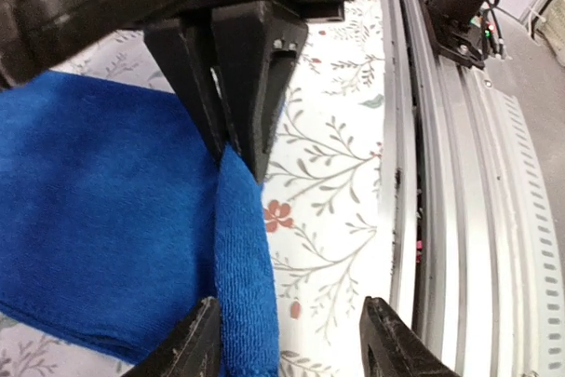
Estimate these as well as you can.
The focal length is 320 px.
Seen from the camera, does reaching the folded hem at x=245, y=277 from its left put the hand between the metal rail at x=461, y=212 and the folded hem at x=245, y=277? No.
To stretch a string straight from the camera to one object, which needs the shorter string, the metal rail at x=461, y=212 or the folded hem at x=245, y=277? The folded hem.
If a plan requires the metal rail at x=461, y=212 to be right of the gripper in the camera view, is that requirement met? Yes.
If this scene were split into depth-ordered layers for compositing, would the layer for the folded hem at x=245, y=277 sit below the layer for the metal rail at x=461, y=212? No.
